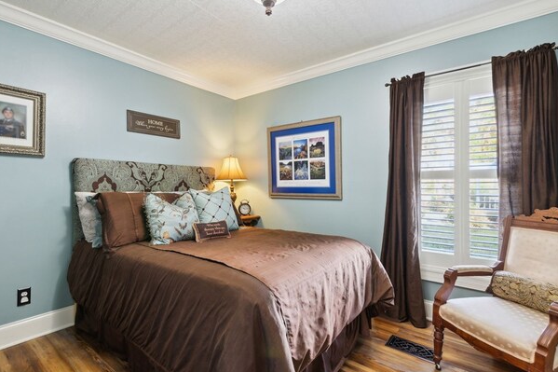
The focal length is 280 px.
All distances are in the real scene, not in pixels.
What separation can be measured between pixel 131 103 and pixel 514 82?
3.40 meters

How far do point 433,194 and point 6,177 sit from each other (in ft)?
11.6

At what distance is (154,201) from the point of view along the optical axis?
7.60 feet

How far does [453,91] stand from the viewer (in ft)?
8.02

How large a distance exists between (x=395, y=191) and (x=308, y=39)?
1.65 metres

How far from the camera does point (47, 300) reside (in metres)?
2.36

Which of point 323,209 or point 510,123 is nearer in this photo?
point 510,123

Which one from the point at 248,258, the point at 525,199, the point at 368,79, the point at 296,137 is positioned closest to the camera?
the point at 248,258

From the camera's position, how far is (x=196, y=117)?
3.51 m

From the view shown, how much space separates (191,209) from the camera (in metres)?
2.43

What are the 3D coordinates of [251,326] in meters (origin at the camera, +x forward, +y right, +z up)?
(1.20, -0.12, -0.60)

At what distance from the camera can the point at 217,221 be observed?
2.53 metres

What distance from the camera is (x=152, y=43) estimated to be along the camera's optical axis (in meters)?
2.67

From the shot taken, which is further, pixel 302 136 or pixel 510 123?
pixel 302 136

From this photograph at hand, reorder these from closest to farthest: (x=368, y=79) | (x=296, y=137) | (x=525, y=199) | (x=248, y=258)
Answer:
(x=248, y=258) < (x=525, y=199) < (x=368, y=79) < (x=296, y=137)

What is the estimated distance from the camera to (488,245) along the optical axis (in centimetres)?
229

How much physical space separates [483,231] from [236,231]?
2151 millimetres

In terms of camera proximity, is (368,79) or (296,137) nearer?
(368,79)

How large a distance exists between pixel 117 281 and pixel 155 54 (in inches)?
88.4

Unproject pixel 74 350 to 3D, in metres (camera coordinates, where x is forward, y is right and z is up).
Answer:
(2.11, -1.53, -1.23)

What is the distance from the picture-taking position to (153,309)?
5.33 ft

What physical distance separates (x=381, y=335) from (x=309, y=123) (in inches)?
88.5

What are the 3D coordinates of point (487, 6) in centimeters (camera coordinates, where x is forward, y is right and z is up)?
(215, 162, 140)
